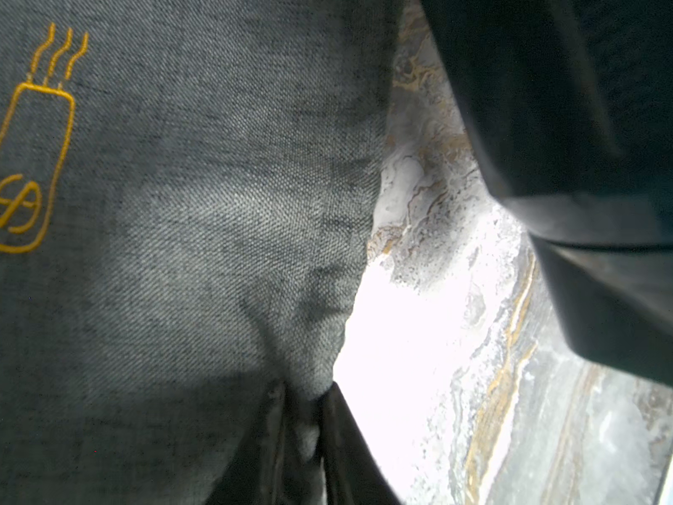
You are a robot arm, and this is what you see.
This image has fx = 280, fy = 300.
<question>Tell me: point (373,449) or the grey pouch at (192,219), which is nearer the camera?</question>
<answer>grey pouch at (192,219)</answer>
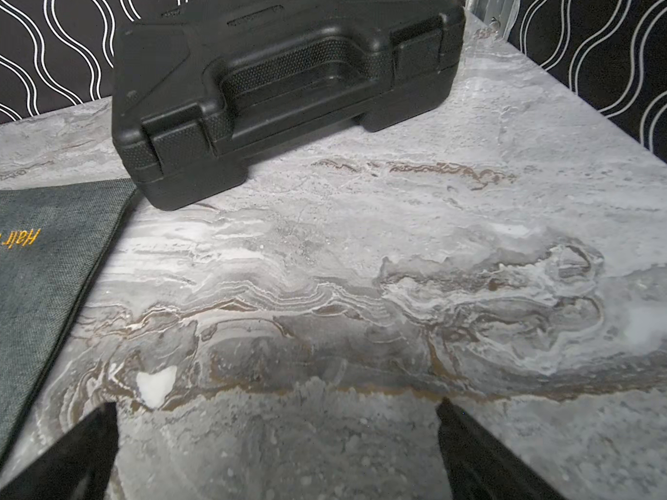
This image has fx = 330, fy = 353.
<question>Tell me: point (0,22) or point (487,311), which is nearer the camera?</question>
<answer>point (487,311)</answer>
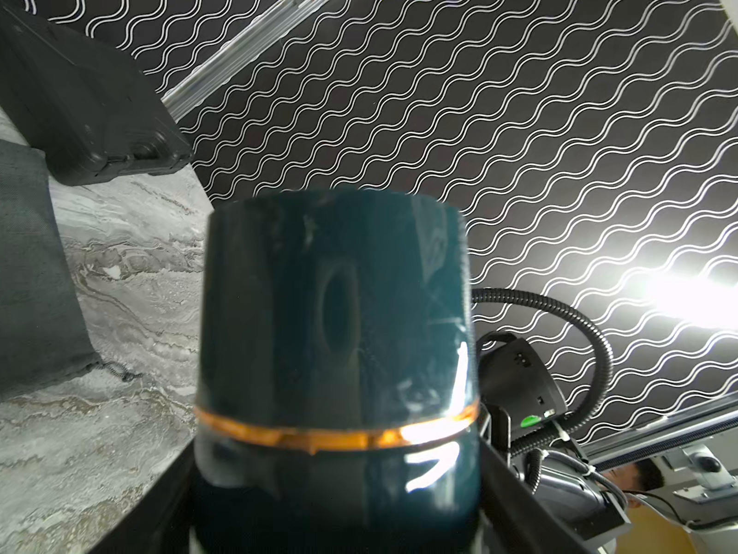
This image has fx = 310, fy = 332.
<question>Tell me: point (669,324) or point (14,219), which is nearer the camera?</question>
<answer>point (14,219)</answer>
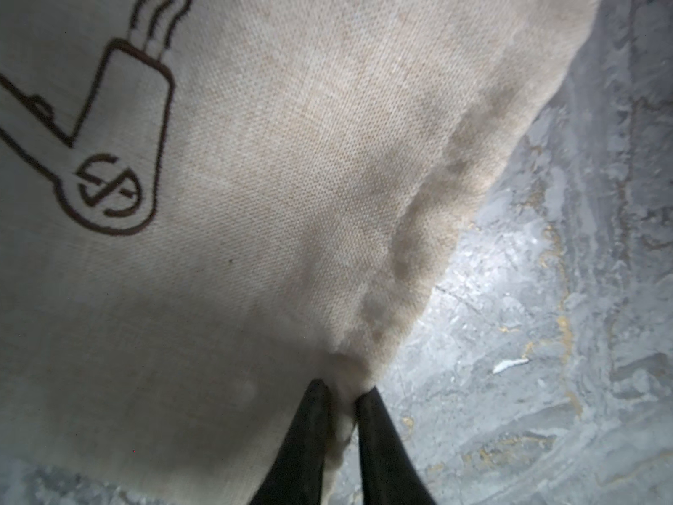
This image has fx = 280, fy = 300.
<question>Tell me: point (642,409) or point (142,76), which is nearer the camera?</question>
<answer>point (142,76)</answer>
